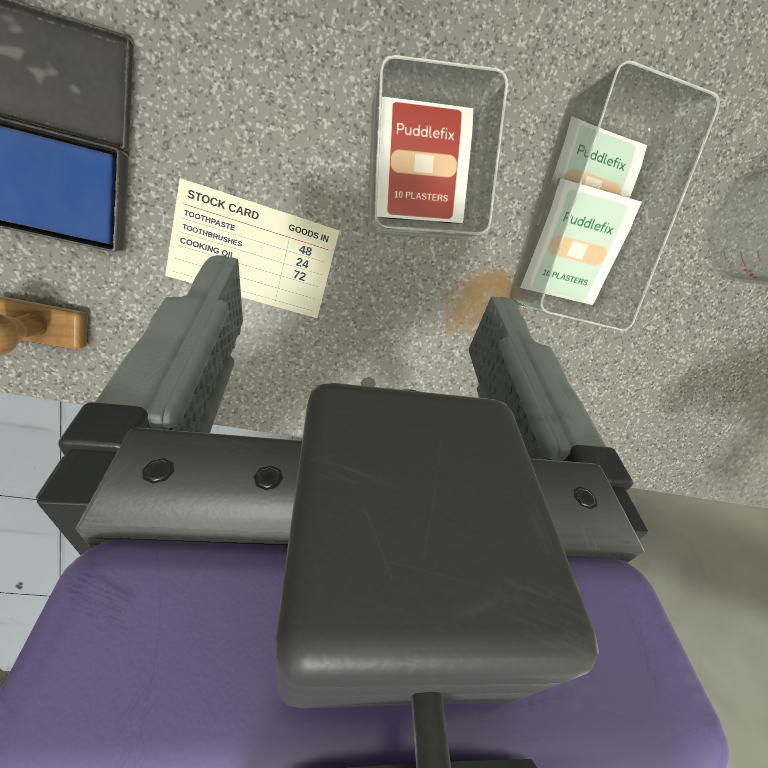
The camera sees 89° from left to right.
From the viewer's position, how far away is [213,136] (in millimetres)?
297

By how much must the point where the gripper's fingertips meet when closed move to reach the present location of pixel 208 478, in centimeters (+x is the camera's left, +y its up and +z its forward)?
(2.2, -4.6, -9.0)

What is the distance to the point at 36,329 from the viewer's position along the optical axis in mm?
296

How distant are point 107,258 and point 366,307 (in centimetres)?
21.1

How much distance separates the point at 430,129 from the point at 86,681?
1.163 ft

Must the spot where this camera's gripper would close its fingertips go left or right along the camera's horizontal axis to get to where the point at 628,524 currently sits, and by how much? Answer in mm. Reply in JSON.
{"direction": "right", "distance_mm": 54}

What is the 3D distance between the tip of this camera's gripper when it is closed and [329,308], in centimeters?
19.7

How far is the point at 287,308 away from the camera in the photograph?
340 mm

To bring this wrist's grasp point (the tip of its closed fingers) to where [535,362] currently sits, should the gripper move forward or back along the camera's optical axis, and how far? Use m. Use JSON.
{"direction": "back", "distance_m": 0.031}

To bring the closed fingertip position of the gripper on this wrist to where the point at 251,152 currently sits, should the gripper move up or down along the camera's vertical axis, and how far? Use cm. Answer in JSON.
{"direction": "up", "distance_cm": 15.0}

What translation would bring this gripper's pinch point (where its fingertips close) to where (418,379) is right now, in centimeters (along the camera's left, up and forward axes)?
(-4.0, -2.6, 21.9)

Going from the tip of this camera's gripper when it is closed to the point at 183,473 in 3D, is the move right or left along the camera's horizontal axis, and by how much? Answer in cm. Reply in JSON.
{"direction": "left", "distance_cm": 2.6}

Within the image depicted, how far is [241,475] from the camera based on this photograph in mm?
67

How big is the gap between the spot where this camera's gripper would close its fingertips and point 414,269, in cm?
20.4

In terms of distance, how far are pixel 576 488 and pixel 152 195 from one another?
0.35 meters

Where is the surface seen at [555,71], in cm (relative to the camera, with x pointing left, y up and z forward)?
(-13.7, 25.0, 31.2)

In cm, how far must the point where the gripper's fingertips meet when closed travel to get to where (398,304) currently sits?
20.1

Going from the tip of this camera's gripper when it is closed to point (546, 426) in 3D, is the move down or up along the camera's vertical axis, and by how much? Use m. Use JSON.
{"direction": "down", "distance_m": 0.042}

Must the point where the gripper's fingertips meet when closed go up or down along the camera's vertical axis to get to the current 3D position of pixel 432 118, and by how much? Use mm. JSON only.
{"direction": "up", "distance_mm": 176}

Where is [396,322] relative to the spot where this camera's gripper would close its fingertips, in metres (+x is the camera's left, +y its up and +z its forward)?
(-0.019, 0.026, 0.200)
